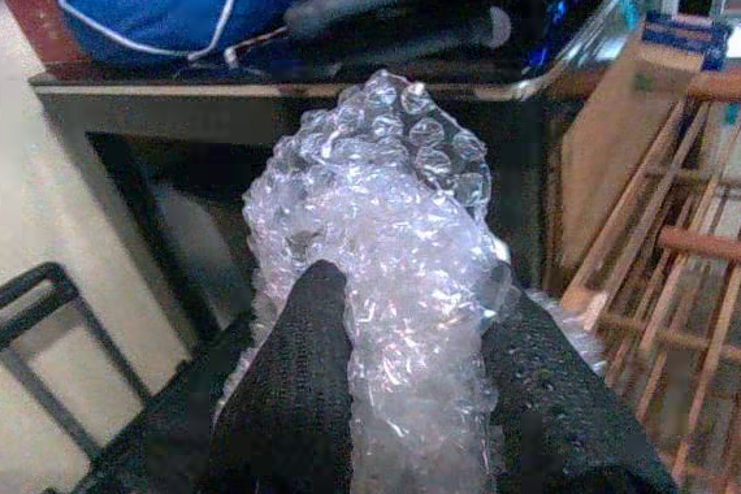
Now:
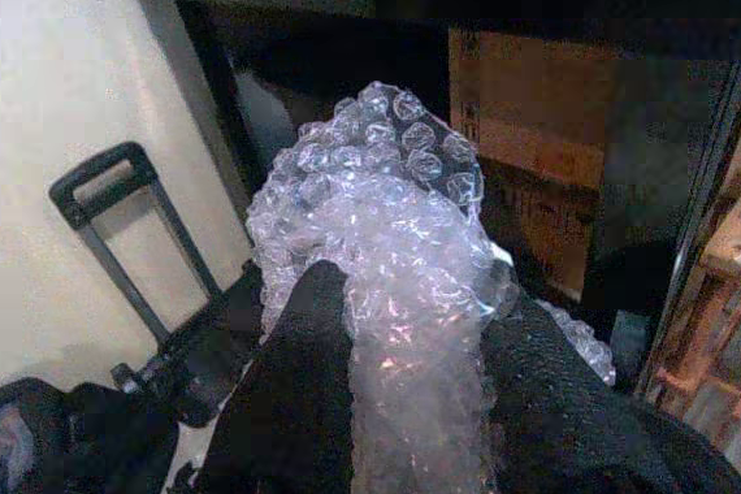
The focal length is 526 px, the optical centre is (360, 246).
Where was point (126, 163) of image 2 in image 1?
[46, 283]
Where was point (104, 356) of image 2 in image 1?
[29, 483]
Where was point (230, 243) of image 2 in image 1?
[162, 349]
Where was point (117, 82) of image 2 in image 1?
[35, 208]
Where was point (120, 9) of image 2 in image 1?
[35, 143]
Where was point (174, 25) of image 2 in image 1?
[87, 154]
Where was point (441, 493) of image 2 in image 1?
moved
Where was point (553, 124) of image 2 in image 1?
hidden
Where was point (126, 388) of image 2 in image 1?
out of view
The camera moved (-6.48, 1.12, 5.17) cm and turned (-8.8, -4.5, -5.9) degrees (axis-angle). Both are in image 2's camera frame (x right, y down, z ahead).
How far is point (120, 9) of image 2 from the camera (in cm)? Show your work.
In image 1: (35, 143)
Lens distortion: small
Corrected for the turn = (35, 143) rotated by (8.8, 4.5, 5.9) degrees = (92, 31)
Disparity in x = 92 - 120 = -28 px
Pixels from centre = 92 - 360 = -268 px
Depth = (focal length * move right - pixels from centre * move ahead) / disparity = (526 * (-6.48) - (-268) * 5.17) / (-28) = (-3408.48 - (-1385.56)) / (-28) = -2022.92 / (-28) = 72.2 cm
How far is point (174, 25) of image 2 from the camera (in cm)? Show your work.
In image 1: (87, 154)
Lens distortion: small
Corrected for the turn = (87, 154) rotated by (8.8, 4.5, 5.9) degrees = (142, 47)
Disparity in x = 142 - 174 = -32 px
Pixels from centre = 142 - 360 = -218 px
Depth = (focal length * move right - pixels from centre * move ahead) / disparity = (526 * (-6.48) - (-218) * 5.17) / (-32) = (-3408.48 - (-1127.06)) / (-32) = -2281.42 / (-32) = 71.3 cm
